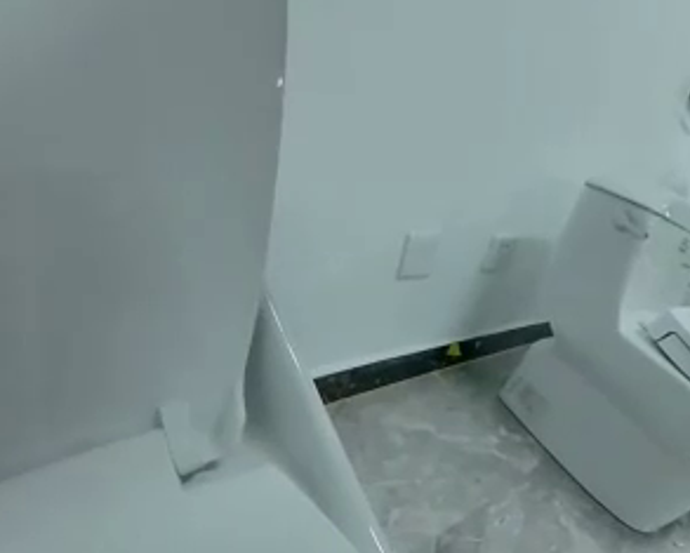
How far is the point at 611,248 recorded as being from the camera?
56.1 centimetres

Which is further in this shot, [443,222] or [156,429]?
[443,222]

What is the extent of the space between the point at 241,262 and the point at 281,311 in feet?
1.532

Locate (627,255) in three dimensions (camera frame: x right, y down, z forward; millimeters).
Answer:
(490, -76, 528)

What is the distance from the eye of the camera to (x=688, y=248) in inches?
23.98

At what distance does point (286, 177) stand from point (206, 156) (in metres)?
0.392

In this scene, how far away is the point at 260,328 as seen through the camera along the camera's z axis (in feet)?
0.687

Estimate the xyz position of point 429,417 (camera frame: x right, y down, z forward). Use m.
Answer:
(0.191, 0.329, 0.780)

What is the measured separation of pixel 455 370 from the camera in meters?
0.952

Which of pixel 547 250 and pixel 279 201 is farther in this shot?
pixel 547 250

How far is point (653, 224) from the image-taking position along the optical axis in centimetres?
50.1

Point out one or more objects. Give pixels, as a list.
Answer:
- raised lid (22, 132)

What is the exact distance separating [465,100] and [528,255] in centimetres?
46.5

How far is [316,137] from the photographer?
53.8 centimetres

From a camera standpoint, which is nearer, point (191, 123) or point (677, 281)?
point (191, 123)

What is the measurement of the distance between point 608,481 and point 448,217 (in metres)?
0.687

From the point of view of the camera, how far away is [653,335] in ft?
1.646

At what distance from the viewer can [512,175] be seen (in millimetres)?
733
